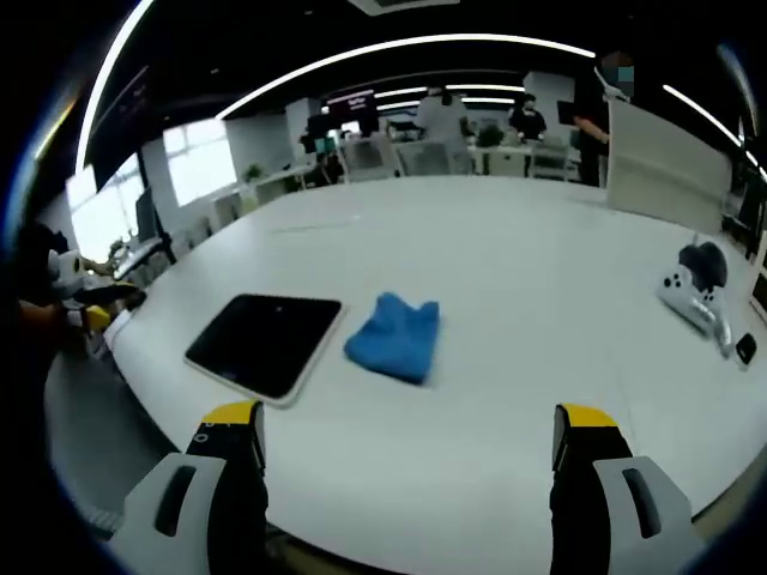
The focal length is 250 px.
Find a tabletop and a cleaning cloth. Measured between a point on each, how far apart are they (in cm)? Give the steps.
Tabletop: at (527, 276), depth ≈ 33.3 cm
Cleaning cloth: at (396, 337), depth ≈ 24.9 cm
Offset across the image ≈ 20.2 cm
Depth offset = 33.3 - 24.9 = 8.4 cm
Distance = sqrt(offset across the image^2 + depth offset^2) = sqrt(20.2^2 + 8.4^2) = 21.9 cm
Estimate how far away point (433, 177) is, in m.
1.040
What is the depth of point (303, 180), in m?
3.796
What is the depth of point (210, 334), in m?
0.302
